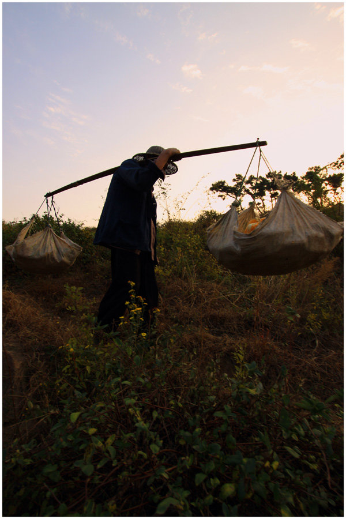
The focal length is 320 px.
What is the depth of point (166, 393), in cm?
162.3
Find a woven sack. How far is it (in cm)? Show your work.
Position in the image: (274, 238)
Edges: (208, 246), (342, 230)
Size in pixels = sqrt((342 - 208)**2 + (246 - 230)**2) = 135 px
Actual size ~ 77.5 cm
Depth = focal length * actual size / size in pixels = 320 * 77.5 / 135 = 183.7 cm
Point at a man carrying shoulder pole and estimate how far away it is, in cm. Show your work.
Position in the image: (131, 234)
Edges: (116, 329), (152, 146)
Size in pixels = sqrt((152 - 116)**2 + (329 - 146)**2) = 187 px
Actual size ~ 151.9 cm
Depth = focal length * actual size / size in pixels = 320 * 151.9 / 187 = 259.9 cm
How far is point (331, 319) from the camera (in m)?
3.066
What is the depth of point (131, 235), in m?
2.557
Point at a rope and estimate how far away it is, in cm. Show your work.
Position in the image: (244, 177)
Edges: (234, 206), (259, 139)
Size in pixels = sqrt((259 - 234)**2 + (206 - 139)**2) = 72 px
Actual size ~ 44.6 cm
Depth = focal length * actual size / size in pixels = 320 * 44.6 / 72 = 198.2 cm
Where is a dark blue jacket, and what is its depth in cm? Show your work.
Position in the image: (129, 207)
Edges: (119, 246), (142, 162)
Size in pixels = sqrt((142 - 119)**2 + (246 - 162)**2) = 87 px
Actual size ~ 70.5 cm
Depth = focal length * actual size / size in pixels = 320 * 70.5 / 87 = 259.3 cm
